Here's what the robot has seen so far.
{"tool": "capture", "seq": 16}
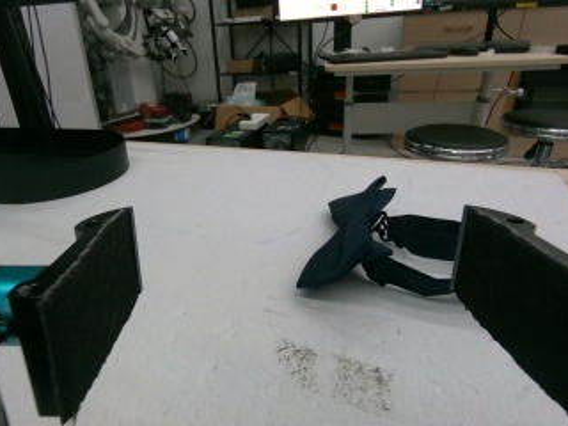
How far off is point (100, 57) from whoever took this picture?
283.5 cm or so.
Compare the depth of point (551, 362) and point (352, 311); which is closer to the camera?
The nearer one is point (551, 362).
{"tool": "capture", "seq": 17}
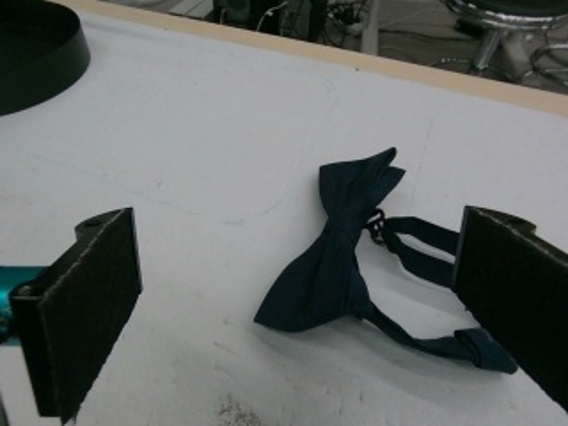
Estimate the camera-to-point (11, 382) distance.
Close to 15.6 cm.
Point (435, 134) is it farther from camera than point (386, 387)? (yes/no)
Yes.
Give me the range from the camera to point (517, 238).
I'd estimate 8.3 cm.
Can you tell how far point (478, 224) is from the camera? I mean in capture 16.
Roughly 9.5 cm.
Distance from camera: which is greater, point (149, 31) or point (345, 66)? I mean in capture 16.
Looks like point (149, 31).
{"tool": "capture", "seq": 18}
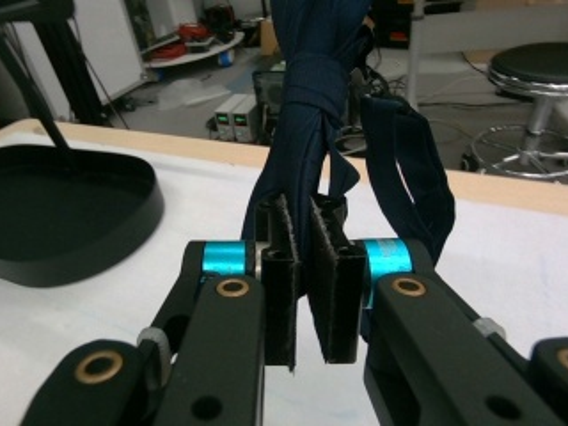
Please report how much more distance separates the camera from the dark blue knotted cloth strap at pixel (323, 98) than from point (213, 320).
I'd say 4.6 cm.
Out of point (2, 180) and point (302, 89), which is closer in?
Closer: point (302, 89)
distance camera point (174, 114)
About 218.4 cm from the camera.
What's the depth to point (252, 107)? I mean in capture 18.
I'd estimate 171.4 cm.
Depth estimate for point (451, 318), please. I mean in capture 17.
It's about 18.9 cm away.
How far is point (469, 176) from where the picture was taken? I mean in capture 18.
Somewhere near 37.5 cm.
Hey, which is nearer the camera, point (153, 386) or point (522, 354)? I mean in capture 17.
Point (522, 354) sits closer.
